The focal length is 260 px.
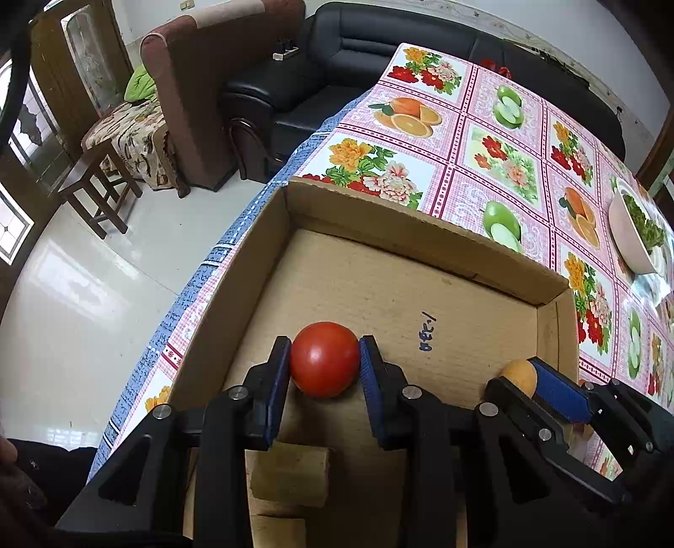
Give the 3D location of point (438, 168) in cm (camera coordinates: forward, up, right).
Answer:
(20.4, 9.7, 10.3)

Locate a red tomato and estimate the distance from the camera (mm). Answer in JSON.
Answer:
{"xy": [324, 359], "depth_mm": 103}

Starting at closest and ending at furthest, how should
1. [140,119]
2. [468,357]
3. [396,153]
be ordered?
[468,357] < [396,153] < [140,119]

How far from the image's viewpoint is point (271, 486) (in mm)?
80

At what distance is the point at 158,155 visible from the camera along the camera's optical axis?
3.429 feet

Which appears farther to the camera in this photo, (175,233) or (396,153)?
(175,233)

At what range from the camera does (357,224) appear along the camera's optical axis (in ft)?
0.494

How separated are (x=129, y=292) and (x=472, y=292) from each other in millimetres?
1366

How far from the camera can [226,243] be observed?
0.580 ft

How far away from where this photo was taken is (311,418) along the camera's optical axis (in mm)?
118

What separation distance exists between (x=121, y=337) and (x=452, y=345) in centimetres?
130.7

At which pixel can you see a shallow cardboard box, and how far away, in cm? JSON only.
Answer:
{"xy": [404, 233], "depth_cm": 14.3}

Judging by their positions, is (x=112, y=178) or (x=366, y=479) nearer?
(x=366, y=479)

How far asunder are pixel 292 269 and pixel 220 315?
5.4 cm

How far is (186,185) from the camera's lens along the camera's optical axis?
4.082ft

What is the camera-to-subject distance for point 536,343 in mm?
135

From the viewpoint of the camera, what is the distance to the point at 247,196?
4.072ft

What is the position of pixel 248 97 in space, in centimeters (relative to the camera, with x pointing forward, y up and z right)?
(85.0, 73.7, -31.1)

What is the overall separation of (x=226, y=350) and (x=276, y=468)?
6.5 centimetres
